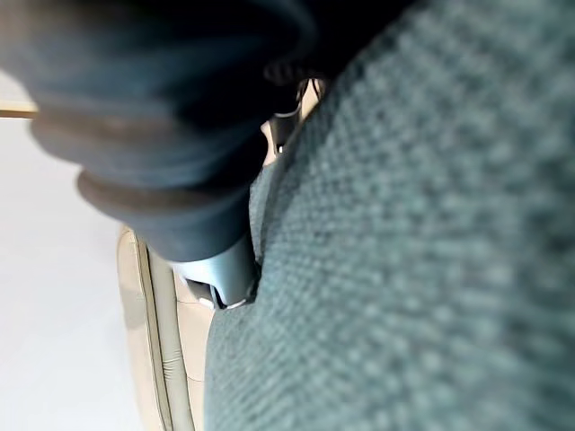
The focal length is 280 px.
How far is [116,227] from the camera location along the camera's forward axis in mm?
832

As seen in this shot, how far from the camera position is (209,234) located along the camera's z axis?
0.065 meters

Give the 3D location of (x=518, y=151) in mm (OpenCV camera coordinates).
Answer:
(35, -11, 41)

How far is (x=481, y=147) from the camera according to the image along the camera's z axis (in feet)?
0.147

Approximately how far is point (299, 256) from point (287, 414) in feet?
0.127

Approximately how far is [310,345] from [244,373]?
1.44 inches

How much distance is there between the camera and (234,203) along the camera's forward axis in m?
0.062

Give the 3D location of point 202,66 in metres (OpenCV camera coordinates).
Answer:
(-0.011, -0.024, 0.042)

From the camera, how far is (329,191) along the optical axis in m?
0.072

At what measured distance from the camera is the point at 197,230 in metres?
0.062

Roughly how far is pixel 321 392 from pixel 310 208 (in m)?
0.044

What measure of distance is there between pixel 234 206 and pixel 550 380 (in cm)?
5.6

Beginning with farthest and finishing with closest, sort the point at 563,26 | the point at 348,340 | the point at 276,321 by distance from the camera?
the point at 276,321, the point at 348,340, the point at 563,26

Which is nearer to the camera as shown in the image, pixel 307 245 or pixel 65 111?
pixel 65 111

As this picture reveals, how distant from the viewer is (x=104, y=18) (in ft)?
0.107

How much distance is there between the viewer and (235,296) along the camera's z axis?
0.093m

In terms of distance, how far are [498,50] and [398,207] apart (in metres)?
0.028

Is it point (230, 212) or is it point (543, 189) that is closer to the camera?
point (543, 189)

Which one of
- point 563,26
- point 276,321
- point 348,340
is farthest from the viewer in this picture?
point 276,321

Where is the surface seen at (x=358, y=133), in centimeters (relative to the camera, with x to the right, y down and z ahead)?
(1.9, -2.1, 6.4)

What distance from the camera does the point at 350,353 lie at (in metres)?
0.057

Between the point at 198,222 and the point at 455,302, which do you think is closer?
the point at 455,302

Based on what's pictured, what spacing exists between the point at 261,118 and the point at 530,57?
0.146 ft
